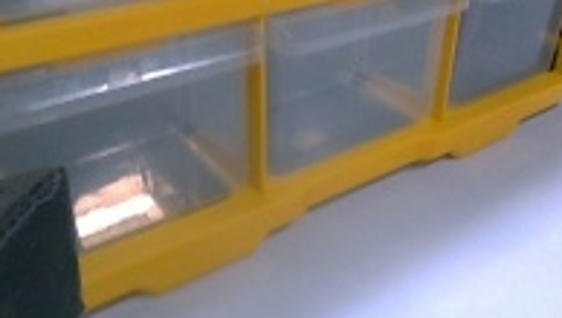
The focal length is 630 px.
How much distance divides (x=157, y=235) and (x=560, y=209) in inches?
7.95

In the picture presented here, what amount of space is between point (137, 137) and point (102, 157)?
15 millimetres

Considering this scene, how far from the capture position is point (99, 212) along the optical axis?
0.243 meters

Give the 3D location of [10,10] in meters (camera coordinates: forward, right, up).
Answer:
(0.192, -0.082, 0.045)

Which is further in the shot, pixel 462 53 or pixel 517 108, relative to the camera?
pixel 517 108

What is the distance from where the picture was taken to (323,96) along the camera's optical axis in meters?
0.287

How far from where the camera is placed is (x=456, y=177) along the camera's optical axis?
34.0 cm

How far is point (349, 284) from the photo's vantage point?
268mm

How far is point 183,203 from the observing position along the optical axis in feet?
0.872

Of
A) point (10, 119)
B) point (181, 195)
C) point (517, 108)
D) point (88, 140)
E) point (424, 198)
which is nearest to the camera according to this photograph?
point (10, 119)

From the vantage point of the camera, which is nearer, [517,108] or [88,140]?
[88,140]

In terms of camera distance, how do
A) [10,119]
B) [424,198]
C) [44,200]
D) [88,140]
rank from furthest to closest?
[424,198], [88,140], [10,119], [44,200]

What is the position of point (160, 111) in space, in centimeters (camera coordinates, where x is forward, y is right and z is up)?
(23.7, -4.5, 1.8)

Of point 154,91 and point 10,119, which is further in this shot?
point 154,91

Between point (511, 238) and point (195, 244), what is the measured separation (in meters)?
0.149

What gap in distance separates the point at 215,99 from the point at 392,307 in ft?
0.365

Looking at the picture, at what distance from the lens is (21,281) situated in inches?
3.14

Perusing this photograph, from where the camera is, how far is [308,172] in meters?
0.298

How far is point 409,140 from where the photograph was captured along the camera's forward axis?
32.8cm

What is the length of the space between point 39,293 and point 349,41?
0.658ft

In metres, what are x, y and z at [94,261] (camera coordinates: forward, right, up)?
(0.243, -0.071, -0.039)

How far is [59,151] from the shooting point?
0.723 feet

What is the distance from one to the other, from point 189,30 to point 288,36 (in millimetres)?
42
